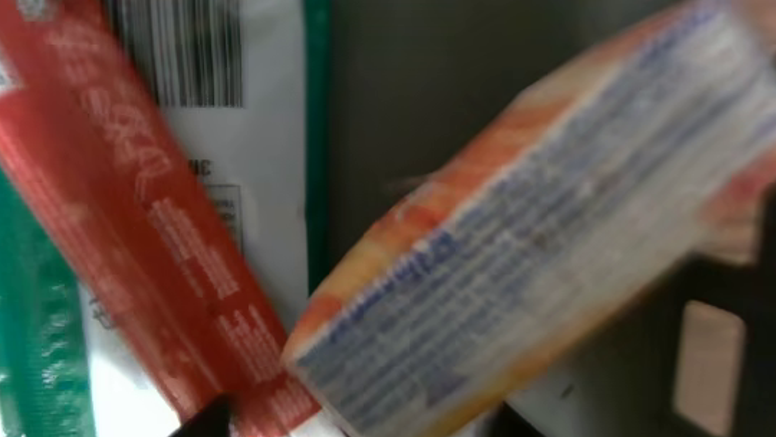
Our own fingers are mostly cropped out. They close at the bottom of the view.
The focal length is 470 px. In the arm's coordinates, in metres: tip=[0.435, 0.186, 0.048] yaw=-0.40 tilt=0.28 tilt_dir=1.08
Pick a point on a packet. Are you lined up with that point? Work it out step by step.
Packet: at (653, 137)
Where the gripper would land: (361, 382)
Error right in the picture ≈ 0.036 m
Error up in the picture ≈ 0.055 m
Picture right, in the arm's axes = (cos(yaw), sin(yaw)) = (cos(-0.40), sin(-0.40)) = (0.921, -0.389)
Picture up, in the arm's axes = (-sin(yaw), cos(yaw)) = (0.389, 0.921)
Move = error right × picture right + error up × picture up = 0.036 × (0.921, -0.389) + 0.055 × (0.389, 0.921) = (0.055, 0.037) m
Goal = tip + move = (0.435, 0.186) + (0.055, 0.037) = (0.490, 0.223) m
Length of the move = √(0.055² + 0.037²) = 0.066 m
Lined up (within 0.02 m)? 0.066 ≥ 0.02, so no
